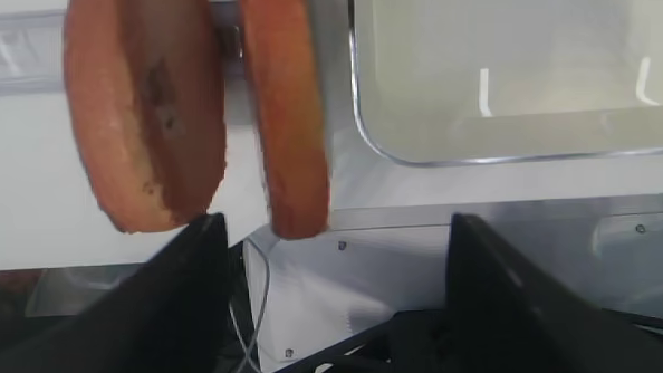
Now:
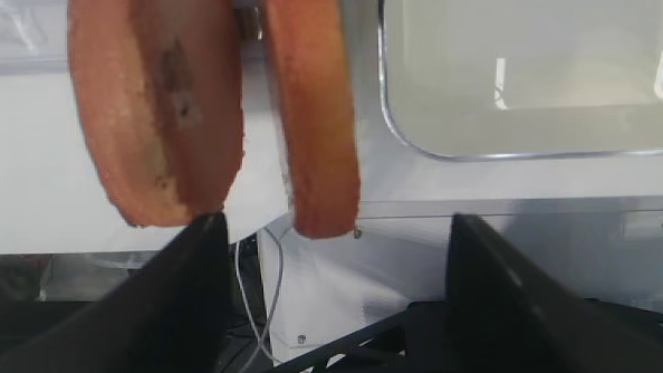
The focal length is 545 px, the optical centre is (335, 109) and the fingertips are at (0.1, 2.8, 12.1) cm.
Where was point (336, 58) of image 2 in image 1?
[307, 71]
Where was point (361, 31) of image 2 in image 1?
[335, 50]
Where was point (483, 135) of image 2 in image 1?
[462, 142]
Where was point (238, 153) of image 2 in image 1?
[220, 163]
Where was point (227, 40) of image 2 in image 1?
[209, 58]
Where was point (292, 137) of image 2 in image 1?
[267, 145]
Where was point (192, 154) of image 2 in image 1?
[177, 163]
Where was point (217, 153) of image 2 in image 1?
[200, 163]
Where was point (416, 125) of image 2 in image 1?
[389, 134]
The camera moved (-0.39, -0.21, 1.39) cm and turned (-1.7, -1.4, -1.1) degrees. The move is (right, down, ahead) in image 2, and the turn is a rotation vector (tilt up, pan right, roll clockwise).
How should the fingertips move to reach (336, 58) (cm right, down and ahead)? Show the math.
Match in image 1: (307, 71)
Lens distortion: small
With the camera's turn undone = (307, 71) rotated by (1.7, 1.4, 1.1) degrees = (321, 54)
Disparity in x = 321 − 336 = -15 px
Pixels from centre = 321 − 335 = -14 px
Depth = (focal length × move right − pixels from centre × move ahead) ÷ disparity = (545 × (-0.39) − (-14) × 1.39) ÷ (-15) = (-212.55 − (-19.46)) ÷ (-15) = -193.09 ÷ (-15) = 12.9 cm
Right of the camera = (x − centre x) × depth ÷ focal length = (336 − 335) × 12.9 ÷ 545 = 0.0 cm
Down from the camera = (y − centre y) × depth ÷ focal length = (58 − 109) × 12.9 ÷ 545 = -1.2 cm
From the fingertips = (right, down, depth) − fingertips = (0.0, -1.2, 12.9) − (0.1, 2.8, 12.1) = (-0.1, -4.0, 0.8) cm
Between the fingers? no
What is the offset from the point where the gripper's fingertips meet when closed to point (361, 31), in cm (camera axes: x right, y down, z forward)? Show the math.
Match in image 1: (335, 50)
Lens distortion: small
With the camera's turn undone = (335, 50) rotated by (1.7, 1.4, 1.1) degrees = (350, 34)
Disparity in x = 350 − 361 = -11 px
Pixels from centre = 350 − 335 = 15 px
Depth = (focal length × move right − pixels from centre × move ahead) ÷ disparity = (545 × (-0.39) − 15 × 1.39) ÷ (-11) = (-212.55 − 20.85) ÷ (-11) = -233.4 ÷ (-11) = 21.2 cm
Right of the camera = (x − centre x) × depth ÷ focal length = (361 − 335) × 21.2 ÷ 545 = 1.0 cm
Down from the camera = (y − centre y) × depth ÷ focal length = (31 − 109) × 21.2 ÷ 545 = -3.0 cm
From the fingertips = (right, down, depth) − fingertips = (1.0, -3.0, 21.2) − (0.1, 2.8, 12.1) = (0.9, -5.8, 9.1) cm
Between the fingers? no
